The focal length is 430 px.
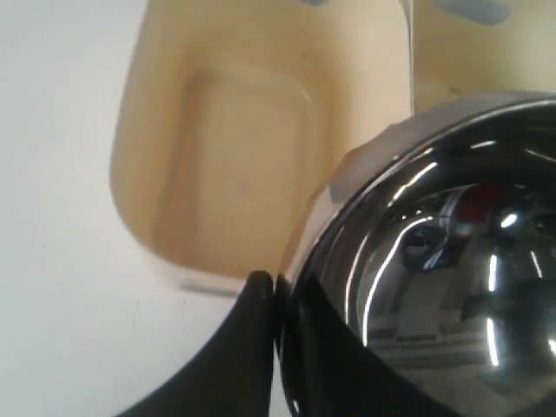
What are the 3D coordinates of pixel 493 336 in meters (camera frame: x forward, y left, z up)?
(0.157, -0.078, -0.054)

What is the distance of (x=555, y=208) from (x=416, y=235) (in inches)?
2.02

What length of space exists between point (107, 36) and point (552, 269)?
42.0 cm

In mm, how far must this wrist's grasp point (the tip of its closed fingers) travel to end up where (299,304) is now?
25

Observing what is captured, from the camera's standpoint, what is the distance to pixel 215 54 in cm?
41.0

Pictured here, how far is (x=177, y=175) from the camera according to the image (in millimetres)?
392

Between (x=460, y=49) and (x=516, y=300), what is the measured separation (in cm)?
35.7

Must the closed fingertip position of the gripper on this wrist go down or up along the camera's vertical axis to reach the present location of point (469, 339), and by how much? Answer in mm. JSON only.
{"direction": "down", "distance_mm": 22}

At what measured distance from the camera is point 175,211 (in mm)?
380

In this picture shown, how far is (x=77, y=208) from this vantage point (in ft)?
1.181

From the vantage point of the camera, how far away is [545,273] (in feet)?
0.512

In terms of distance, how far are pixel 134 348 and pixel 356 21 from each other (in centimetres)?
31.7

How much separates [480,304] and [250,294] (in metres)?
0.101

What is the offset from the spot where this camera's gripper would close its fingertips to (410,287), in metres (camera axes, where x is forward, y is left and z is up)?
(0.032, -0.046, -0.003)

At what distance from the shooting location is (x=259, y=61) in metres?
0.426

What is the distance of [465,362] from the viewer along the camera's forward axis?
15.3 centimetres

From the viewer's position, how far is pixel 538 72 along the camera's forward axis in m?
0.424

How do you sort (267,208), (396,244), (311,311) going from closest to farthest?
(311,311) < (396,244) < (267,208)

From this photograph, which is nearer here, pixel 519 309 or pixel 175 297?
pixel 519 309

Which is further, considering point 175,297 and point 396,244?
point 175,297

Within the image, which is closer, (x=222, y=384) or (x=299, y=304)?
(x=222, y=384)

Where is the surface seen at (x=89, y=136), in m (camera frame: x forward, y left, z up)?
(0.385, 0.168, 0.047)

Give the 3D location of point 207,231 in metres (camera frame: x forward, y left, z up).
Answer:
(0.380, 0.062, -0.038)

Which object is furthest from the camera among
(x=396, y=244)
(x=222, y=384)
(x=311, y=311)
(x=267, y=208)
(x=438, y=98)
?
(x=438, y=98)

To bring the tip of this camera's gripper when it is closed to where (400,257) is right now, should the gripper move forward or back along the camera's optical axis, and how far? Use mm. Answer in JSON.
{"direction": "forward", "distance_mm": 31}

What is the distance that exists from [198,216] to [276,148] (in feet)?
0.346

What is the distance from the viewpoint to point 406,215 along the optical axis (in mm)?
149
